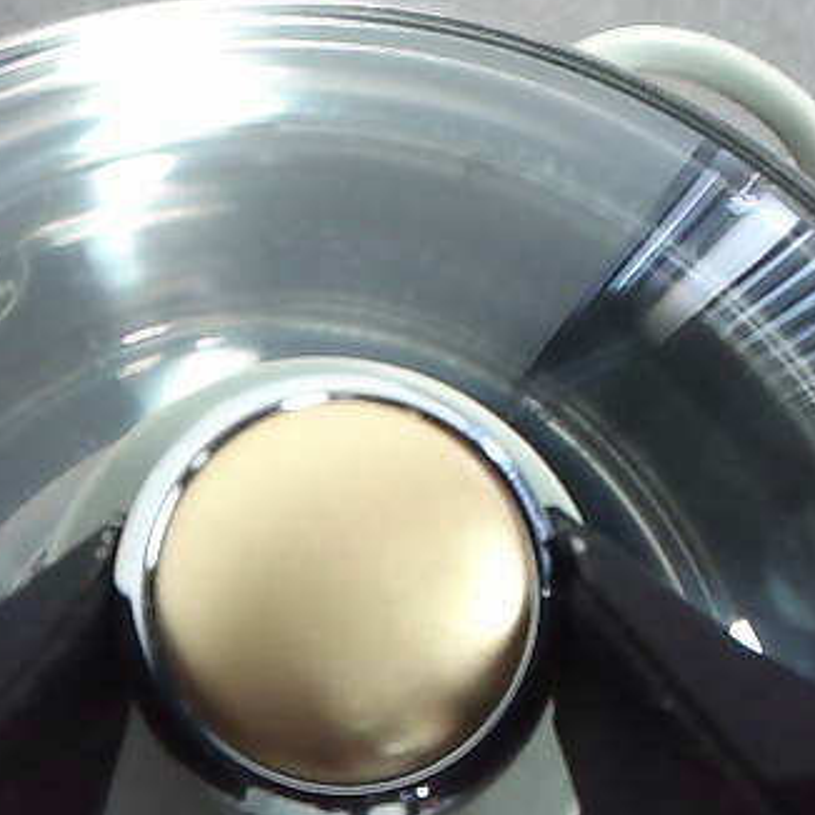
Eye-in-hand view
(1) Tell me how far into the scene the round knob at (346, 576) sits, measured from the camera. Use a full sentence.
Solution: From where the picture was taken, the round knob at (346, 576) is about 105 millimetres away.
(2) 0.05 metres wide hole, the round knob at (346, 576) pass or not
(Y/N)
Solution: Y
